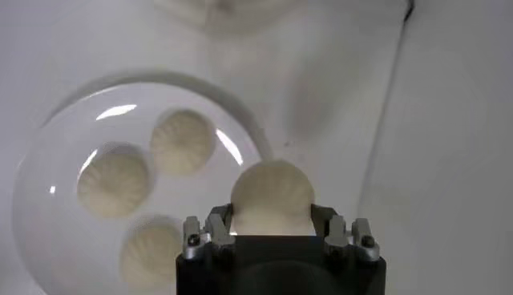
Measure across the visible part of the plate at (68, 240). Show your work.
True size: about 33.7 cm
Opposite edges: (30, 272), (202, 96)
Size in the image = sqrt((202 - 30)^2 + (272 - 96)^2) = 246 px
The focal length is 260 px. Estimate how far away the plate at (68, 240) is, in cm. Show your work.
Depth = focal length * true size / size in the image = 260 * 33.7 / 246 = 35.6 cm
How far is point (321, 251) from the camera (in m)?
0.150
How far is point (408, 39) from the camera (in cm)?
45.6
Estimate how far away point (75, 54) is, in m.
0.363
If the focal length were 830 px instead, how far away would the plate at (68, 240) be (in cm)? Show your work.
Depth = focal length * true size / size in the image = 830 * 33.7 / 246 = 113.7 cm
